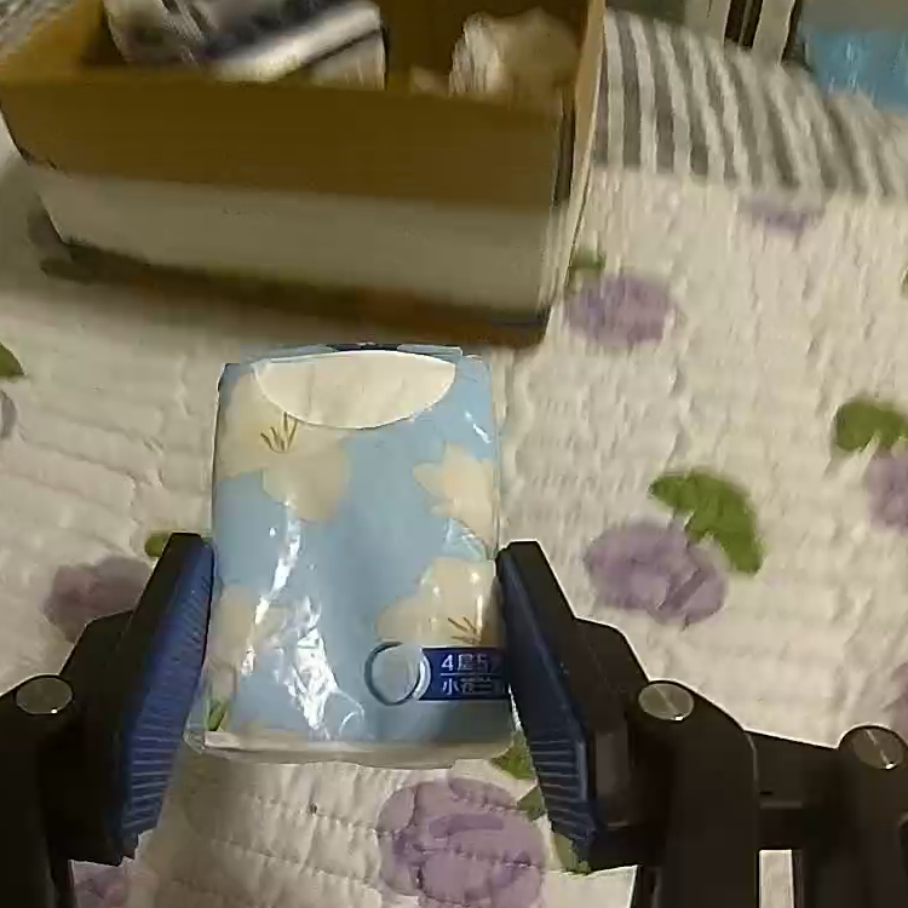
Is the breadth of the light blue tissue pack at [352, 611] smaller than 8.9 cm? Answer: Yes.
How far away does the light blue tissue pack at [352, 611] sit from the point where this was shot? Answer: 105 mm.
